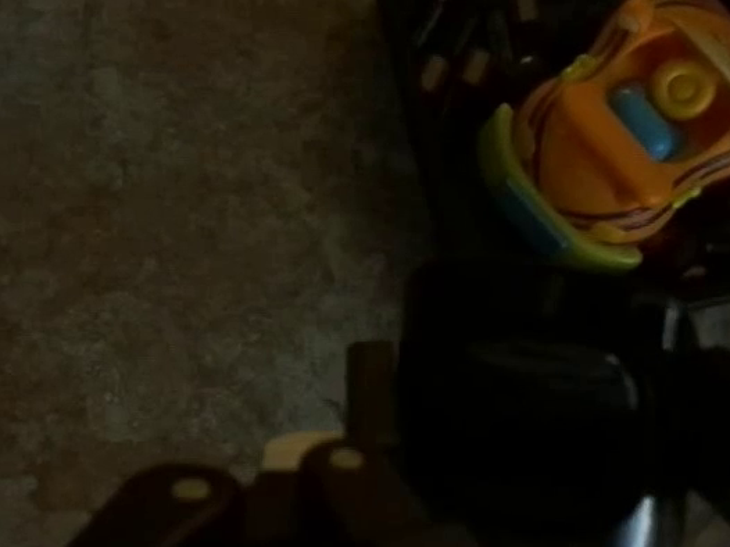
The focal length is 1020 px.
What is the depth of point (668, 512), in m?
0.15
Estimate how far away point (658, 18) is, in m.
0.34
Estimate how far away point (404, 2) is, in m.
0.39
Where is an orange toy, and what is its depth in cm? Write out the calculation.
Pixel: (654, 120)
Edge pixels: (576, 61), (689, 198)
Size in the image = √((689 − 576)² + (198 − 61)²) = 178 px
True size ≈ 5.9 cm
Distance from the camera = focal length × true size / size in the image = 1020 × 5.9 / 178 = 33.8 cm
